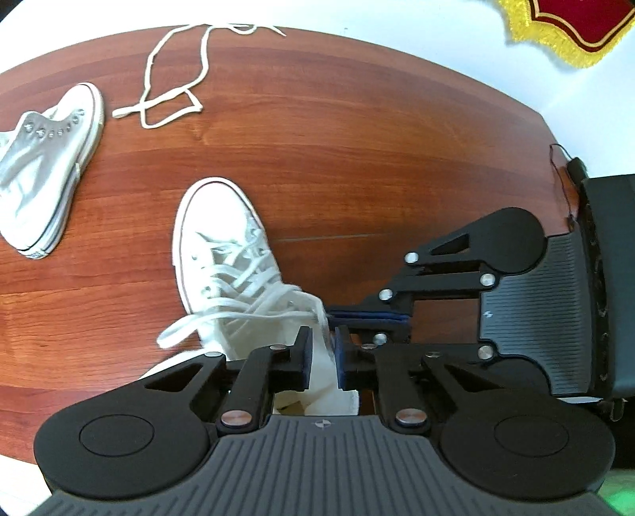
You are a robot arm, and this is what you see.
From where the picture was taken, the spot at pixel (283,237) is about 12 inches away.
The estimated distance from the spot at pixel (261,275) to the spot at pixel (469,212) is 14 inches.
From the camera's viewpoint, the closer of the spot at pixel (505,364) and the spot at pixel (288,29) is the spot at pixel (505,364).
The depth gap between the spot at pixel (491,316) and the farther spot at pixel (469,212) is 12 inches.
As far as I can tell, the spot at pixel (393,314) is 7 inches from the camera.
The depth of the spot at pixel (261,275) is 8 inches.
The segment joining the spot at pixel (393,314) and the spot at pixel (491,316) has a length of 2 inches.
